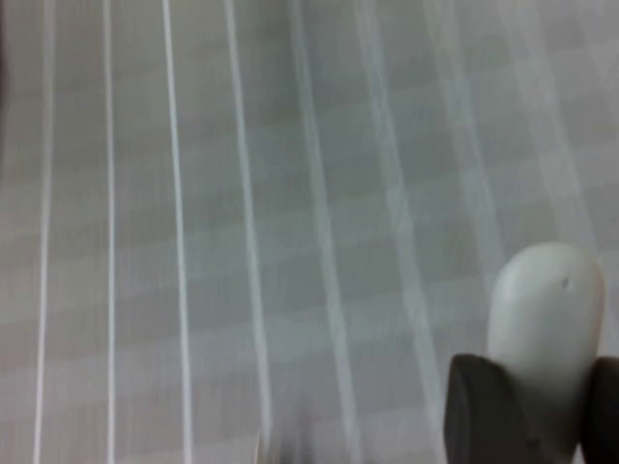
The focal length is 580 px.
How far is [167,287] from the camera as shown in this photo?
0.321 meters

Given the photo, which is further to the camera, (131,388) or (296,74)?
(296,74)

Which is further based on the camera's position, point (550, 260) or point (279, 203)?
point (279, 203)

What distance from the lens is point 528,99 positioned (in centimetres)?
31.7

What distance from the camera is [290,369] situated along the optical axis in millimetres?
293

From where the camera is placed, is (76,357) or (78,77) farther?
(78,77)

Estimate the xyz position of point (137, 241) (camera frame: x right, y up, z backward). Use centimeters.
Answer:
(-9.7, 0.2, -33.5)

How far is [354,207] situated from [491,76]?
0.105 metres

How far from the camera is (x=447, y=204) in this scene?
307mm

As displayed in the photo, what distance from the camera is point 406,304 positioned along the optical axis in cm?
29.4

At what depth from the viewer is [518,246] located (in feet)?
0.962

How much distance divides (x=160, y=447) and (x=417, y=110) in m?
0.223

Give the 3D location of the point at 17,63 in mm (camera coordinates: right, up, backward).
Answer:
(-194, 122, -397)

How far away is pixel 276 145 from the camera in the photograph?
1.109ft

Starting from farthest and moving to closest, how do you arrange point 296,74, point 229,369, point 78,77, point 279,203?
point 78,77
point 296,74
point 279,203
point 229,369

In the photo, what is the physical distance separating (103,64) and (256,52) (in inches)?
4.05

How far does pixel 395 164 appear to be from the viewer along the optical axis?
320 mm

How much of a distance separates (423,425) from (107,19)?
1.055 feet

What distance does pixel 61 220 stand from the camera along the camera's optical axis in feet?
1.146

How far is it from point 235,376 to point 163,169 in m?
0.131

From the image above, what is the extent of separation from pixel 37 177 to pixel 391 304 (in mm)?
230

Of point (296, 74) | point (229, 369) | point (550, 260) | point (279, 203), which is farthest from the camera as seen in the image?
point (296, 74)

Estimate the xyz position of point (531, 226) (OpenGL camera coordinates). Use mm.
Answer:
(112, 9, -296)
